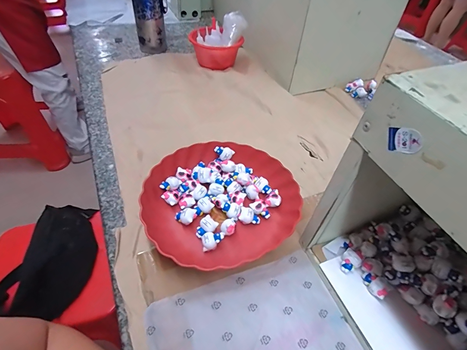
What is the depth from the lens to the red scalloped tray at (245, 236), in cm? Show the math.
Edges: (139, 205), (302, 205)
Real size parallel to the image plane ≈ 26.4 cm
Size in pixels = 302 − 139 = 163 px
Focal length ≈ 280 px
Depth = focal length × real size ÷ size in pixels = 280 × 26.4 ÷ 163 = 45.3 cm
